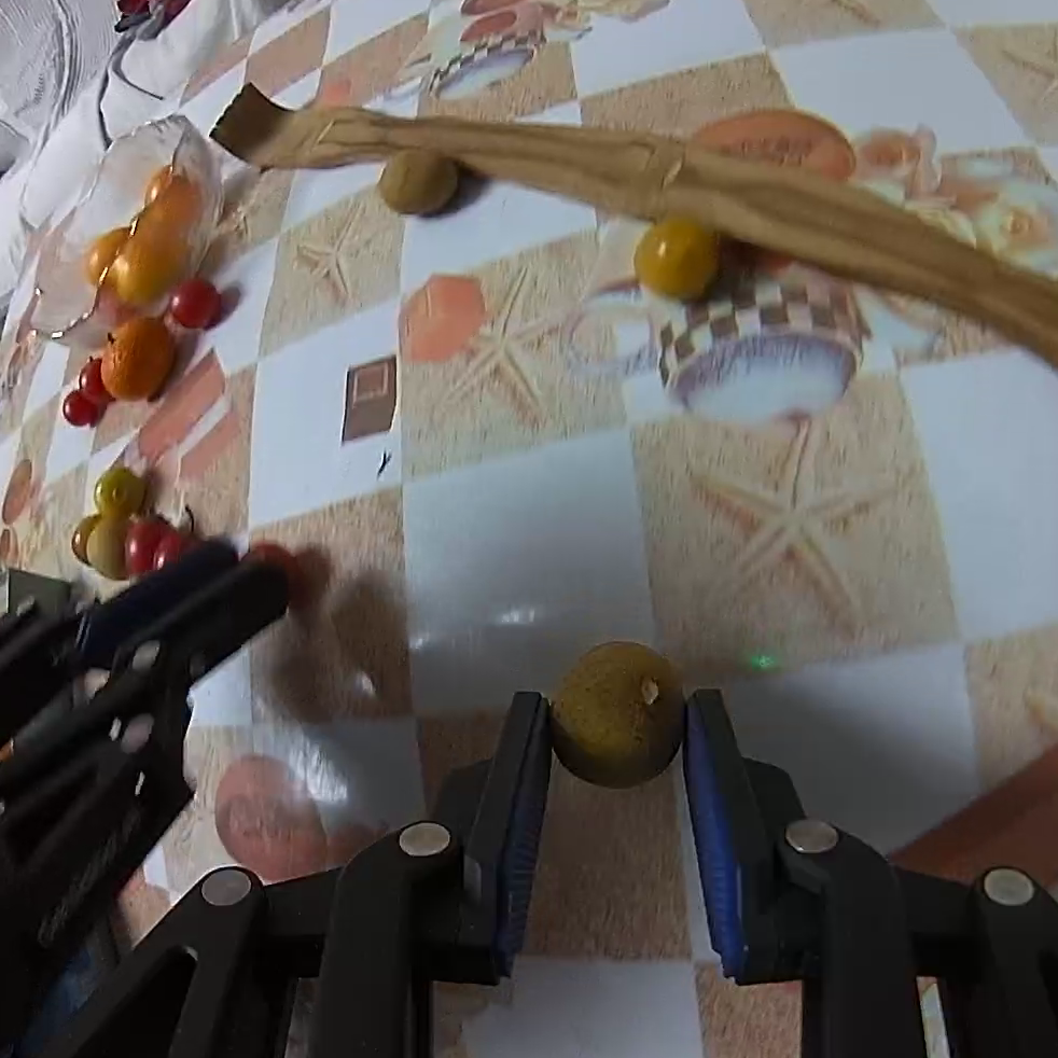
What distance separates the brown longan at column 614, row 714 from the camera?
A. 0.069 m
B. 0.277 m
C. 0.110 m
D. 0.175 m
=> C.
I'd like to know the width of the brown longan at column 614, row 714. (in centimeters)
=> 2.3 cm
